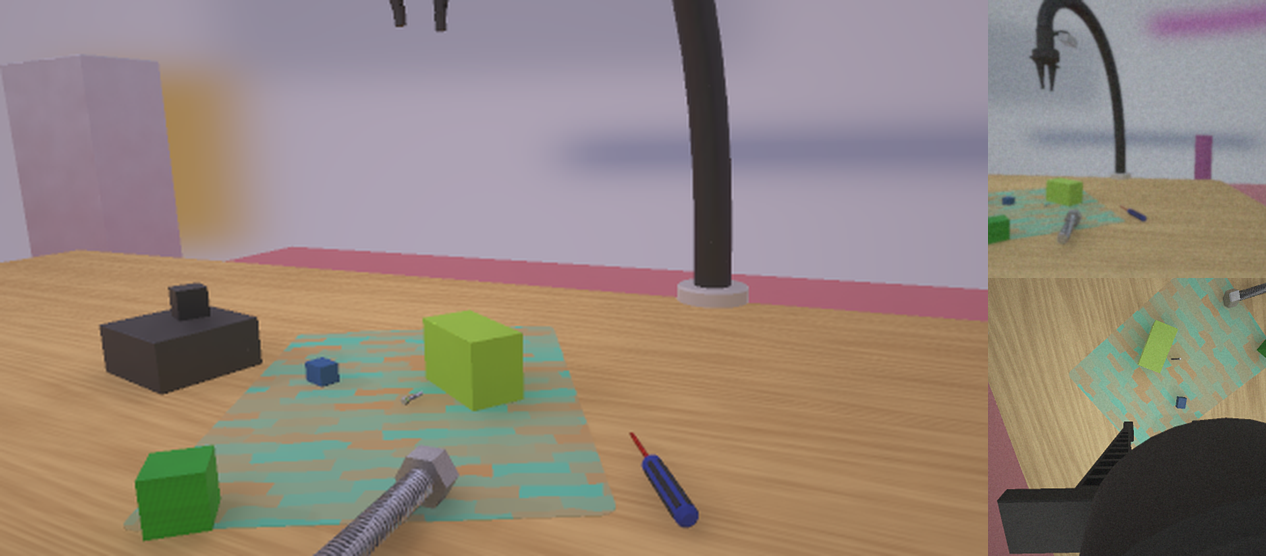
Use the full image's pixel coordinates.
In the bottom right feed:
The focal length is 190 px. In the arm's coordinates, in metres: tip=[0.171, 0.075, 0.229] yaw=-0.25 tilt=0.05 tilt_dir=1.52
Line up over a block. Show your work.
Block: pixel (1157, 346)
Spot straight below the gripper: (1140, 380)
Offset right in the image ~ 0.032 m
Offset up in the image ~ 0.077 m
Image right, in the arm's axes = (cos(yaw), sin(yaw)) = (cos(-0.25), sin(-0.25)) = (0.969, -0.247)
Image up, in the arm's axes = (-sin(yaw), cos(yaw)) = (0.247, 0.969)
Move = offset right * image right + offset up * image up = 0.032 * (0.969, -0.247) + 0.077 * (0.247, 0.969) = (0.050, 0.067) m
New position = tip + move = (0.171, 0.075) + (0.050, 0.067) = (0.221, 0.142) m
Length of the move = sqrt(0.050**2 + 0.067**2) = 0.084 m
Lined up already (within 0.02 m)? 0.084 >= 0.02, so no
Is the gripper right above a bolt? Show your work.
Bolt: pixel (1236, 295)
Spot straight below the gripper: (1140, 380)
Offset right in the image ~ 0.197 m
Offset up in the image ~ 0.177 m
Image right, in the arm's axes = (cos(yaw), sin(yaw)) = (cos(-0.25), sin(-0.25)) = (0.969, -0.247)
Image up, in the arm's axes = (-sin(yaw), cos(yaw)) = (0.247, 0.969)
Move = offset right * image right + offset up * image up = 0.197 * (0.969, -0.247) + 0.177 * (0.247, 0.969) = (0.235, 0.123) m
New position = tip + move = (0.171, 0.075) + (0.235, 0.123) = (0.406, 0.198) m
Length of the move = sqrt(0.235**2 + 0.123**2) = 0.265 m
Lined up (within 0.02 m)? 0.265 >= 0.02, so no
